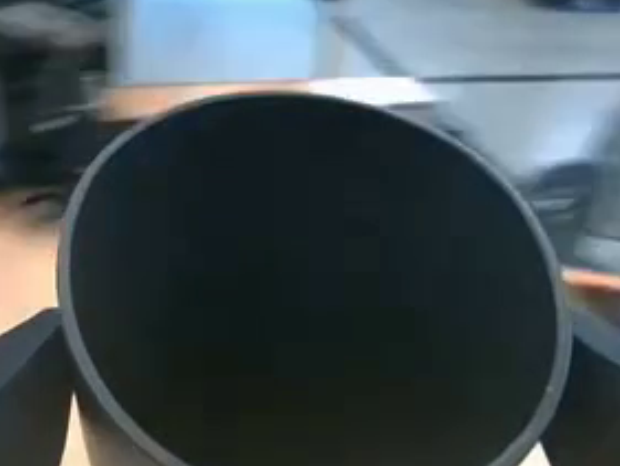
The point at (x=561, y=34) or the point at (x=135, y=297): which one is nearer the camera? Use a full sentence.
Of the two, the point at (x=561, y=34) and the point at (x=135, y=297), the one nearest the camera is the point at (x=135, y=297).
Is it more than 200 cm from the camera to the point at (x=557, y=38)? Return a boolean.
True
What's the range from the camera to the point at (x=413, y=378), in centimetres? A rough figure will do. Use a full sentence.
The estimated depth of the point at (x=413, y=378) from the camera is 15 cm.
Please determine how far apart the point at (x=135, y=297) and the point at (x=440, y=224) are. Report lengths in centimetres. A rough figure will do. Use a full sentence.
Measured in 3D, the distance from the point at (x=135, y=297) to the point at (x=440, y=224) is 6 cm.
What distance is the point at (x=310, y=133) from the camera at, in centimetres? A rough figure will do. Use a full sentence.
The camera depth at the point at (x=310, y=133) is 14 cm.
If I'm looking through this camera, how far away is the point at (x=440, y=224), in centimetres? A rough figure will do. Use a full sentence.
From the viewpoint of this photo, the point at (x=440, y=224) is 14 cm away.
Let me know the depth of the point at (x=307, y=341). Report lengths in centimetres. A rough figure will do. Use a full sentence.
The distance from the camera to the point at (x=307, y=341) is 17 cm.
I want to know how far the point at (x=561, y=34) is from the point at (x=413, y=378). Report lengths in centimetres. A rough figure will do. Use a full sentence.
The point at (x=413, y=378) lies at a distance from the point at (x=561, y=34) of about 387 cm.
